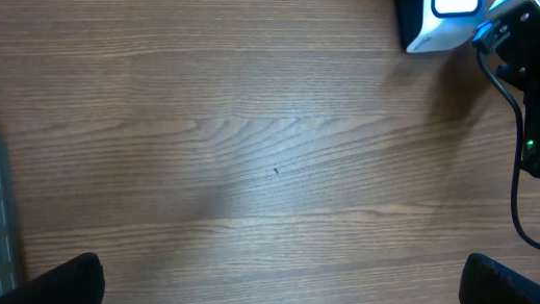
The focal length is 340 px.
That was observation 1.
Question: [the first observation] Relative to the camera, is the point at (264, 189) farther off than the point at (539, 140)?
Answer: Yes

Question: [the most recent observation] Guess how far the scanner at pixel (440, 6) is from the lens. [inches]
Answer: Approx. 16.3 inches

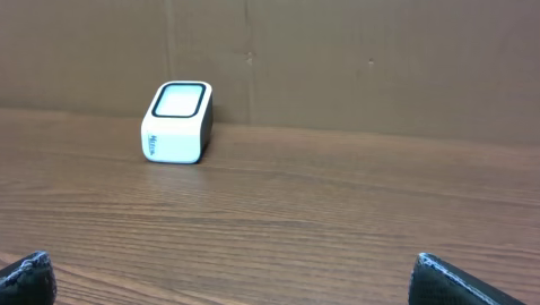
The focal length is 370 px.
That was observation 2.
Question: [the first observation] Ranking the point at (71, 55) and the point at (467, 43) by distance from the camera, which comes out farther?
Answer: The point at (467, 43)

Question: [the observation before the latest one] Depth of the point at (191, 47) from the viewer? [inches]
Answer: Approx. 16.9 inches

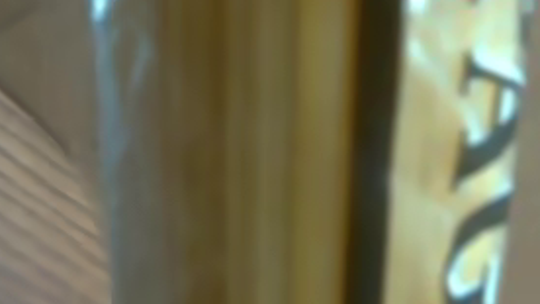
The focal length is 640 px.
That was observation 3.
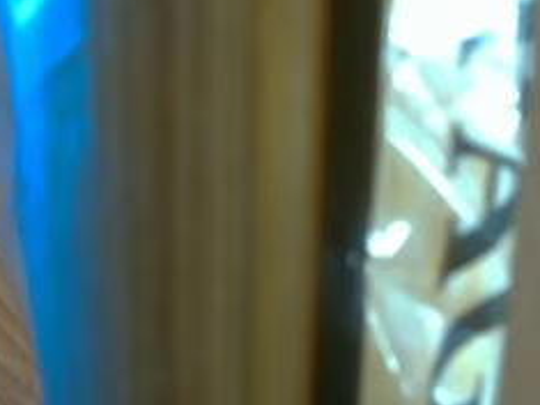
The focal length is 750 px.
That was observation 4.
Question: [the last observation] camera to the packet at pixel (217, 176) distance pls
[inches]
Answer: Approx. 2.4 inches

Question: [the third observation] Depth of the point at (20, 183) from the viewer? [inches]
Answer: Approx. 11.0 inches

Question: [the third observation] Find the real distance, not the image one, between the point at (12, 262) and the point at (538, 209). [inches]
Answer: Approx. 9.2 inches

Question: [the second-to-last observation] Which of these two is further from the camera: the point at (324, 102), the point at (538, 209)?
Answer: The point at (538, 209)

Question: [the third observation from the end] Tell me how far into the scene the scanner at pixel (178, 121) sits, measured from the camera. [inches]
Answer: Approx. 20.1 inches

